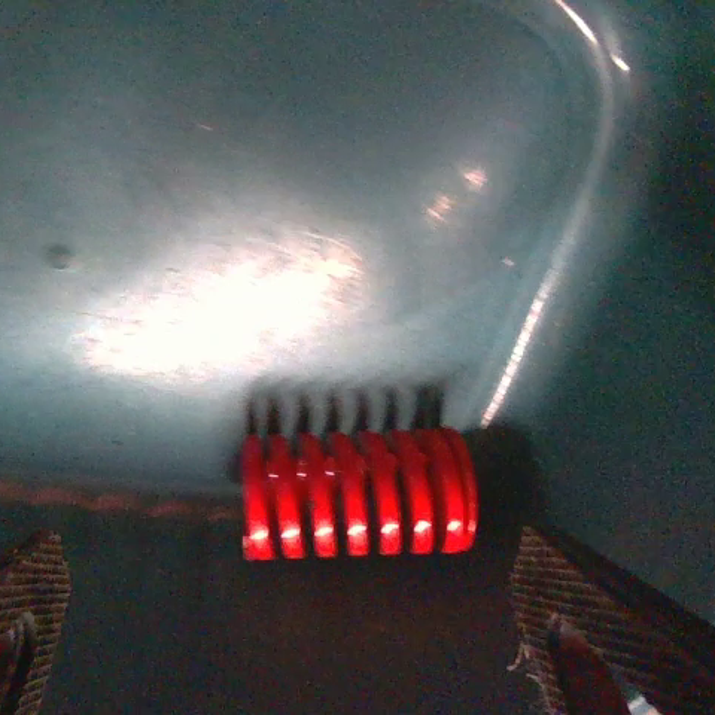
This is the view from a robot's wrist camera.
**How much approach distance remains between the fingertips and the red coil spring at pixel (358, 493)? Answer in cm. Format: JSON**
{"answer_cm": 2.9}

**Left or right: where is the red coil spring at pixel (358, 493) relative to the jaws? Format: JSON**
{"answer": "right"}

